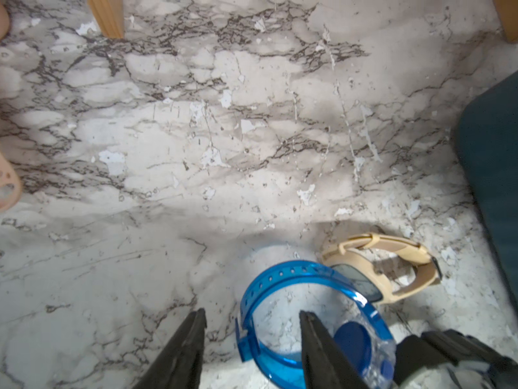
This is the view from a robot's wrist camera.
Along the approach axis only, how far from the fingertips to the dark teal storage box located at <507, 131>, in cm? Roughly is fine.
~8 cm.
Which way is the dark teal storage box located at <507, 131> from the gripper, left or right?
Right.
